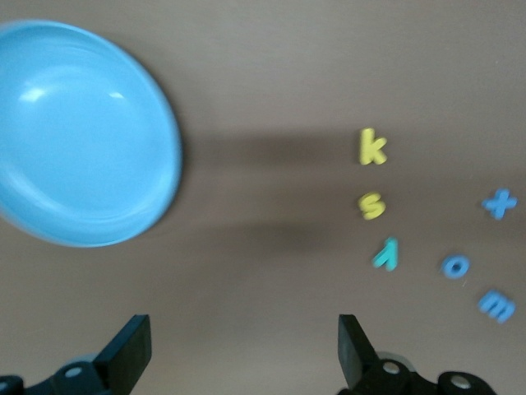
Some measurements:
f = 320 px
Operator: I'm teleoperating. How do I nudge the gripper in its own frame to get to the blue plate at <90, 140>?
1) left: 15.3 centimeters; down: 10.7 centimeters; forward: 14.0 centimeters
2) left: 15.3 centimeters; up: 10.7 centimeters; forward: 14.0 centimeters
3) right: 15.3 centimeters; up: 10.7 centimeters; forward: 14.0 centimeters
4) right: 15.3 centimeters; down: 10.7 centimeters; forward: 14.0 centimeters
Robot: 2
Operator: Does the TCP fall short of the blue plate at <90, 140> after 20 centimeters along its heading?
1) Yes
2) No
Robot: 2
